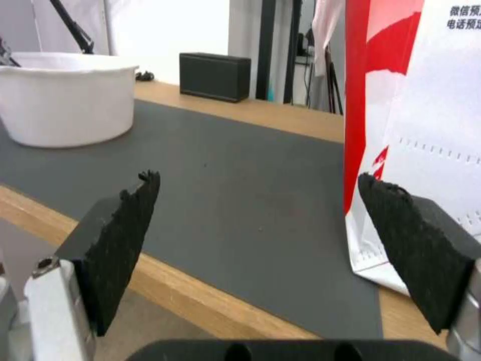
**Question:** What would a ruler say the black box is, lengthwise?
[1] 28.7 inches
[2] 4.9 inches
[3] 8.8 inches
[4] 15.9 inches
**Answer:** [3] 8.8 inches

